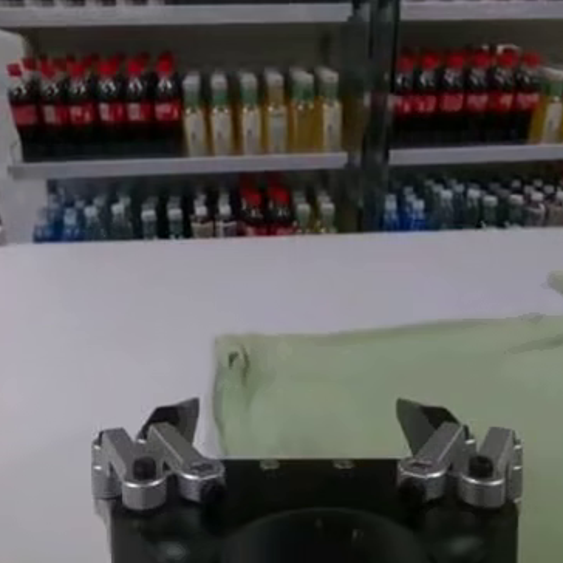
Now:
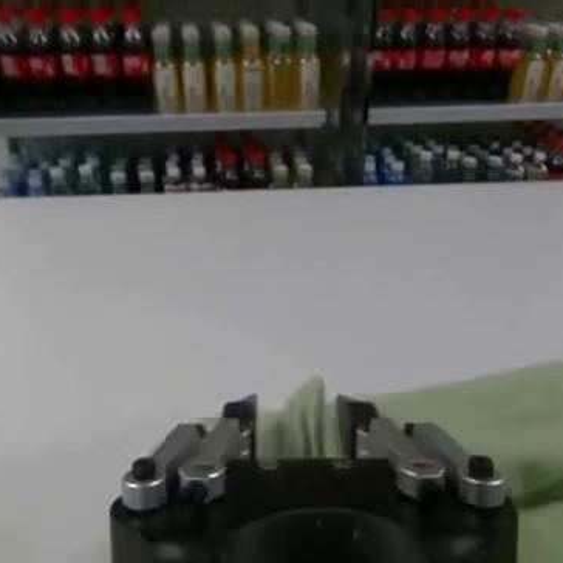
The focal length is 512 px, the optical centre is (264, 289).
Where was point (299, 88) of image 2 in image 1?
[321, 132]
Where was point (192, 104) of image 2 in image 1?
[219, 147]
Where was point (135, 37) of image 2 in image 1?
[167, 87]
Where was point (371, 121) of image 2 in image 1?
[392, 162]
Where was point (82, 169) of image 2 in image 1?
[115, 208]
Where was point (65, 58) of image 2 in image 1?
[102, 106]
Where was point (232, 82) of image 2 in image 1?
[258, 127]
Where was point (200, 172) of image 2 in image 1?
[226, 211]
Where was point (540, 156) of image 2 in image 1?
[562, 195]
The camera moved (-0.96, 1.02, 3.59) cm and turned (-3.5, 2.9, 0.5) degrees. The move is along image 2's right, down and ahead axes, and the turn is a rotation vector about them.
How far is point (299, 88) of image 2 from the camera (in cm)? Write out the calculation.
In image 1: (321, 132)
Lens distortion: small
Without the rotation = (321, 132) rotated by (3.5, -2.9, -0.5) degrees = (294, 97)
Disparity in y = 97 − 88 = 9 px, too small to triangulate
Depth by eye ≈ 132.1 cm
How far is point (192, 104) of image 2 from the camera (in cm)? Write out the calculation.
In image 1: (219, 147)
Lens distortion: small
Without the rotation = (219, 147) rotated by (3.5, -2.9, -0.5) degrees = (190, 112)
Disparity in y = 112 − 104 = 8 px, too small to triangulate
Depth by eye ≈ 130.1 cm
